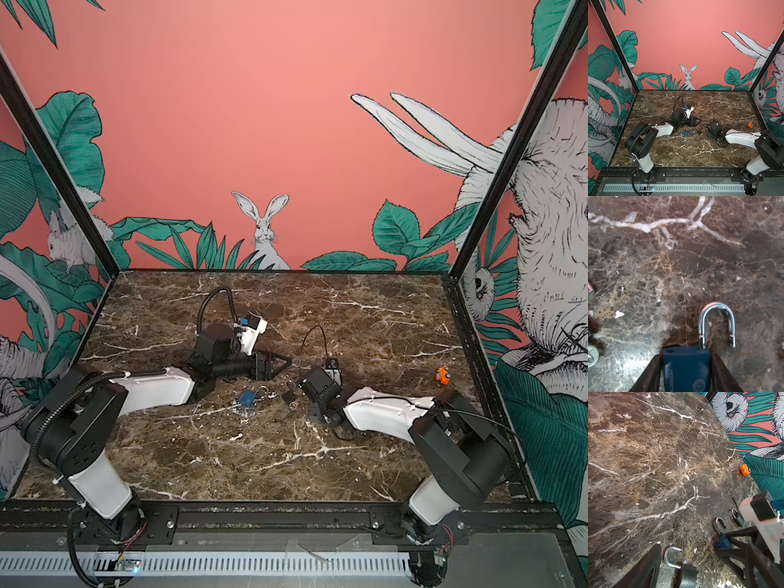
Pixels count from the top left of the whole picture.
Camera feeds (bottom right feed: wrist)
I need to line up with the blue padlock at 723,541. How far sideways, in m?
right by 0.049
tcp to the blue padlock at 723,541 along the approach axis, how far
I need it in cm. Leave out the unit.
10.3
